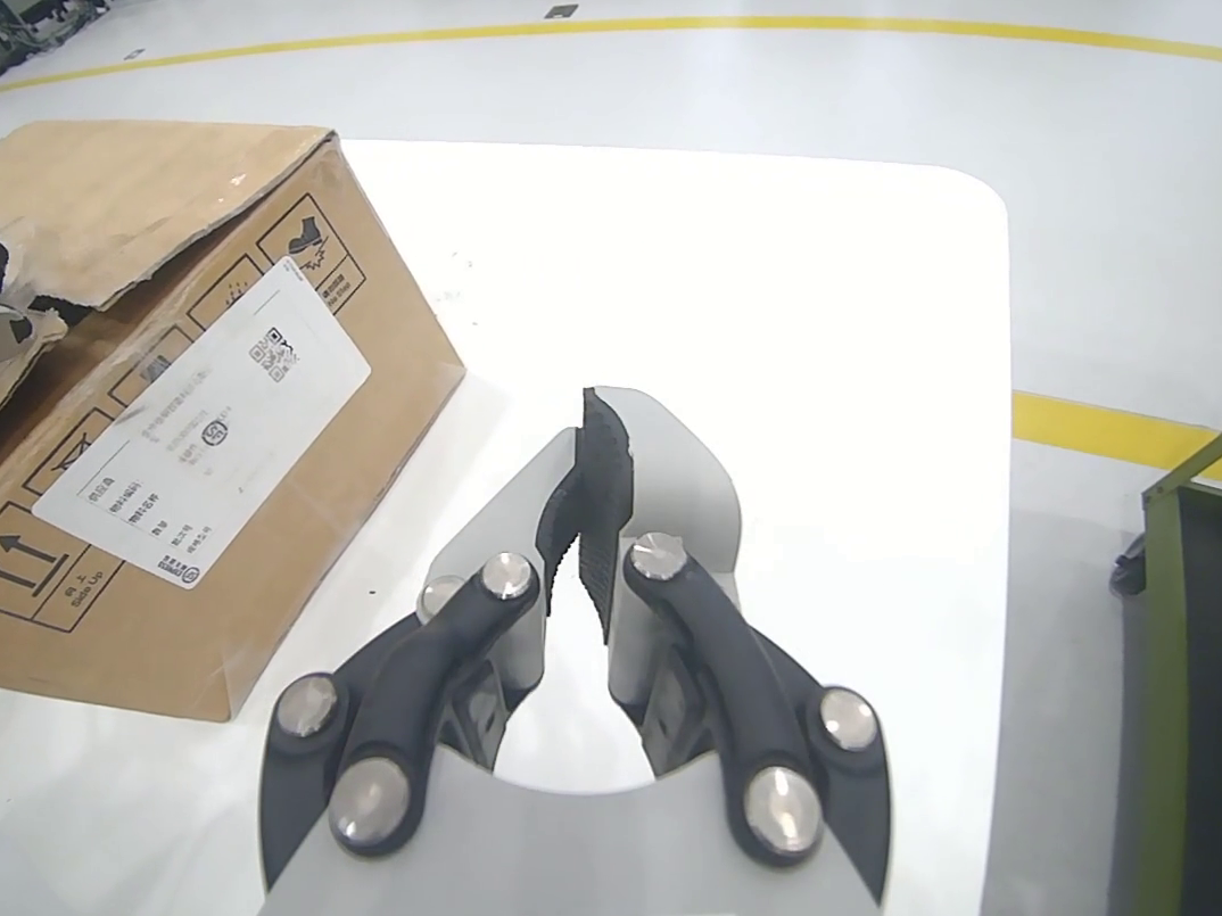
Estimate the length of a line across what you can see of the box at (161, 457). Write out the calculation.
Real size ≈ 26.2 cm
Edges: (120, 706), (216, 125)
Apparent size = √((216 − 120)² + (706 − 125)²) = 589 px
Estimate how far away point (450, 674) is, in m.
0.07
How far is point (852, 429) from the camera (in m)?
0.29
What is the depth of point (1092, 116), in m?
1.35
